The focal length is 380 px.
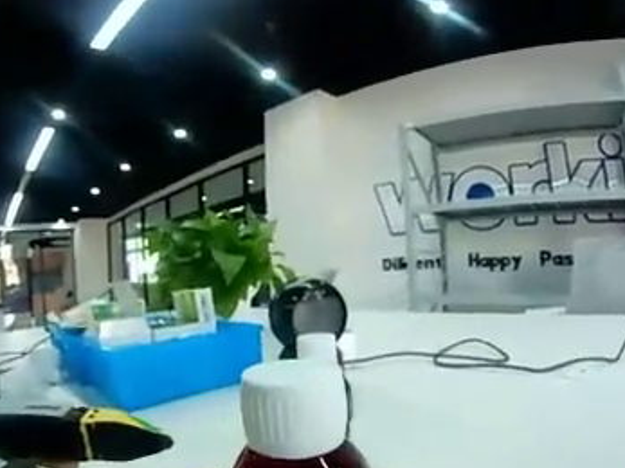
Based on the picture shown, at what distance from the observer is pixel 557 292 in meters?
2.156

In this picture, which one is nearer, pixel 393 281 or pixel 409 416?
pixel 409 416

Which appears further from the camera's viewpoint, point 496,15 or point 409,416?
point 496,15

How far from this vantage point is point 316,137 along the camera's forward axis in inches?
133.28

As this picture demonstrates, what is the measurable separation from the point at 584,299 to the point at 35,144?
5.129m

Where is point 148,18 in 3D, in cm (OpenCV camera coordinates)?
(-118.7, -165.3, 232.5)

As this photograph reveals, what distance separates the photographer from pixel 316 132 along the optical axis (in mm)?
3389

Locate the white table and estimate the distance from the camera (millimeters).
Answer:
[535, 432], 249 millimeters

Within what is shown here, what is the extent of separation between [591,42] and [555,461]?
3.125m

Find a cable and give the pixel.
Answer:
(535, 368)

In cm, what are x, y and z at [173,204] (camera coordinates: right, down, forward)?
(-216.1, -51.7, 572.2)

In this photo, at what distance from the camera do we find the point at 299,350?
0.254 m

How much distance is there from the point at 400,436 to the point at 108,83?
374.2 centimetres

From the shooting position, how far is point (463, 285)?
2.608 m

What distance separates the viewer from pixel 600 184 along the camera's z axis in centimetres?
201.0

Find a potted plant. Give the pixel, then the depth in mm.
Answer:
(213, 252), 747 mm

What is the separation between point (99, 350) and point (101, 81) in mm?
3485

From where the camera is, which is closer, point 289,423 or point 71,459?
point 289,423

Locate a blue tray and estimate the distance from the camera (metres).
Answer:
[153,364], 0.401 metres

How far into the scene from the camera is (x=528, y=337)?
61.6 cm

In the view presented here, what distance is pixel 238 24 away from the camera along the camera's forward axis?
101.90 inches
